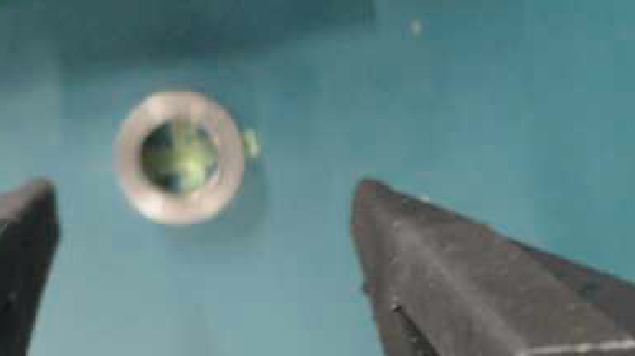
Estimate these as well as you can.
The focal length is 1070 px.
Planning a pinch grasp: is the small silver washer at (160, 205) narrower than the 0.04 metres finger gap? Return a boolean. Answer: true
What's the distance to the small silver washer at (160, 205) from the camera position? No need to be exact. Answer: roughly 0.20 metres
